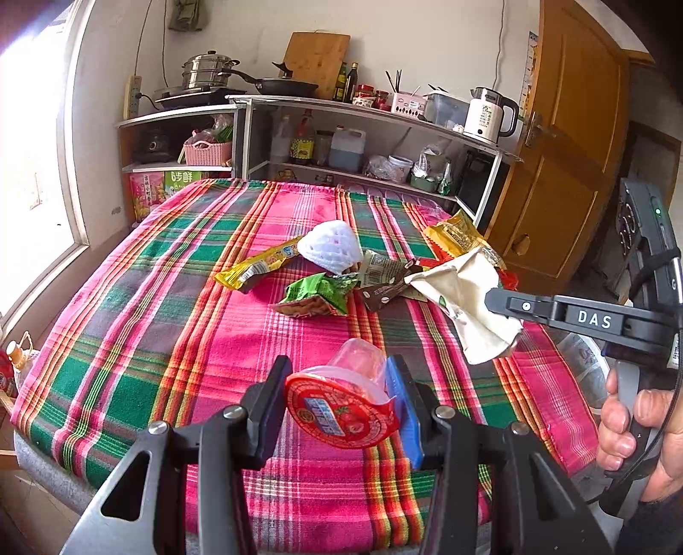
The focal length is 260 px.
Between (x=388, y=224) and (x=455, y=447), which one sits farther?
(x=388, y=224)

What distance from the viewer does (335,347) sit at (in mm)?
211

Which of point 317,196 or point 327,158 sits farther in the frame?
point 327,158

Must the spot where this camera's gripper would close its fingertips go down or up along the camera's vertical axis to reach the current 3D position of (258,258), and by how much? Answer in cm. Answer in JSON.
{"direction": "up", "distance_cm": 6.8}

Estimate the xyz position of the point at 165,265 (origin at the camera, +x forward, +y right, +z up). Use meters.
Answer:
(0.249, -0.193, 0.032)

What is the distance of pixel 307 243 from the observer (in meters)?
0.25

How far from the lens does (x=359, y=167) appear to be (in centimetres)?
118.1

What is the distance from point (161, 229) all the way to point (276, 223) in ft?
0.57

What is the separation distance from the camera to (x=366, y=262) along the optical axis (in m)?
0.30

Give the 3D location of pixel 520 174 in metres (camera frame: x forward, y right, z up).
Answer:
(0.876, 0.821, 0.533)

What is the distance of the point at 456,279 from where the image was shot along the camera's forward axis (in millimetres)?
185

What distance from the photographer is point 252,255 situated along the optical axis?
29.4 cm

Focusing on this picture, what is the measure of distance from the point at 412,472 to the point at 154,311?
24.6cm

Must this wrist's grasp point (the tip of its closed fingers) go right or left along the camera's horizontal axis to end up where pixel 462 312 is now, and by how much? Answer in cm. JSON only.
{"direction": "right", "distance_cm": 8.2}

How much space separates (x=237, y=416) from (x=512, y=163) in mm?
1287

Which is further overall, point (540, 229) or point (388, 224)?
point (540, 229)

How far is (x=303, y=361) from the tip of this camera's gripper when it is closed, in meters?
0.07

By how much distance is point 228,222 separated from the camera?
34.6 cm

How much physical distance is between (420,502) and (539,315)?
13.6 centimetres

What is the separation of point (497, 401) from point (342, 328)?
0.511 feet

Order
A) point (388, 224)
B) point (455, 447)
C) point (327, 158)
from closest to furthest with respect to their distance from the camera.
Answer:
point (455, 447) < point (388, 224) < point (327, 158)

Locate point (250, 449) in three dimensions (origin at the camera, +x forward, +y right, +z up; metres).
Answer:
(0.061, -0.024, -0.044)

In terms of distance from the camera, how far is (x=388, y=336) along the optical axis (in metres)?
0.23

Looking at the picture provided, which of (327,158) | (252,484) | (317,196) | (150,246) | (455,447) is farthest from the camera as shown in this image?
(327,158)

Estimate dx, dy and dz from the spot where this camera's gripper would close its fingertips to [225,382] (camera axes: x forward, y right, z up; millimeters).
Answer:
(36, -79, -28)

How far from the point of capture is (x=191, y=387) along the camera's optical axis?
15.5 cm

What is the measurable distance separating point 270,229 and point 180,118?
111.4cm
